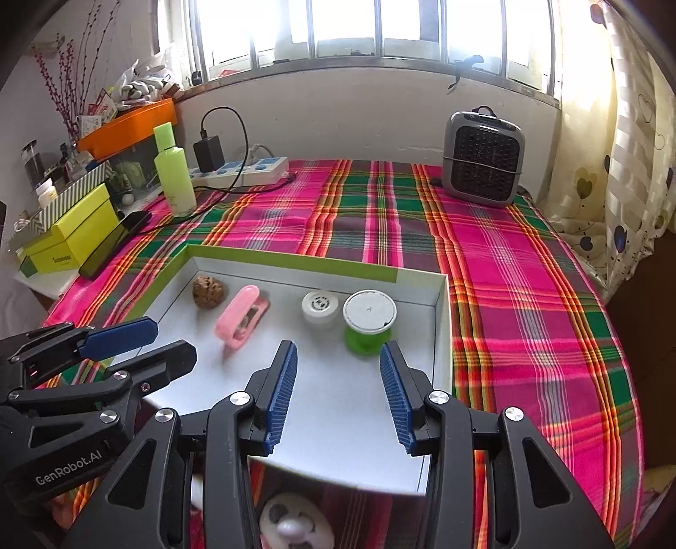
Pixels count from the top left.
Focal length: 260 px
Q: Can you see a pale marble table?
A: No.
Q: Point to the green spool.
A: (366, 323)
